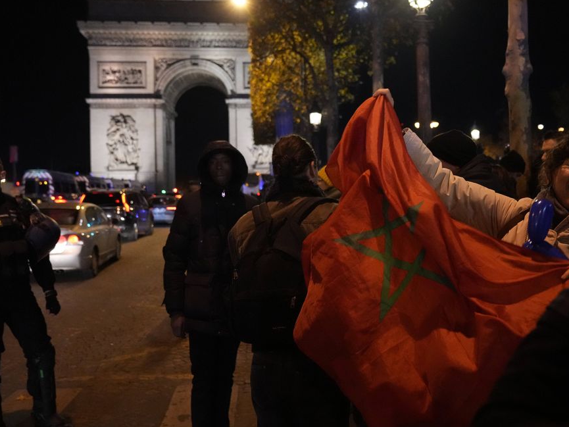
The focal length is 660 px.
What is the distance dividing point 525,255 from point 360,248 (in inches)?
22.2

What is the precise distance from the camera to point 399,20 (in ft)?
76.5

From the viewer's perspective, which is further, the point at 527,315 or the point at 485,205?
the point at 485,205

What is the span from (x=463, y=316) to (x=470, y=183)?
2.21 feet

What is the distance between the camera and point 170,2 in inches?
1831

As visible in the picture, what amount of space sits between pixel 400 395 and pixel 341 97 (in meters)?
35.1

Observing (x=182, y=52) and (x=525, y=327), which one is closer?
(x=525, y=327)

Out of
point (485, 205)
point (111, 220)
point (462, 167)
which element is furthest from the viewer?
point (111, 220)

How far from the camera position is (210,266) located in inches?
160

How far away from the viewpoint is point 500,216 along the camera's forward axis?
2477 mm

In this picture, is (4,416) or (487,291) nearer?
(487,291)

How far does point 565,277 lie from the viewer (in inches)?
73.2

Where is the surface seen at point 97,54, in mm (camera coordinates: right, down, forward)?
(-12569, -10687, 45139)

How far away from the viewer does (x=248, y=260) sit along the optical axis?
9.29 ft

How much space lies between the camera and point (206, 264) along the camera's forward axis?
4076mm

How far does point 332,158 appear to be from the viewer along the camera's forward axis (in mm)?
2717

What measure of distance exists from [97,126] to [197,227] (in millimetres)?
43585

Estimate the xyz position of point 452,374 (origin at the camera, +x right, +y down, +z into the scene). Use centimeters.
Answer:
(50, 48, 193)

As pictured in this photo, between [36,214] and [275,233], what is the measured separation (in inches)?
103

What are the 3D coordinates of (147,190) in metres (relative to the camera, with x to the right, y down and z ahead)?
(-9.37, -1.58, 45.72)

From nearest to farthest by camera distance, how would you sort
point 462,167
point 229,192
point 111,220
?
point 462,167 → point 229,192 → point 111,220

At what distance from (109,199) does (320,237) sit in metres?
18.9

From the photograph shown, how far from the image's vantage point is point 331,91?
2457 cm
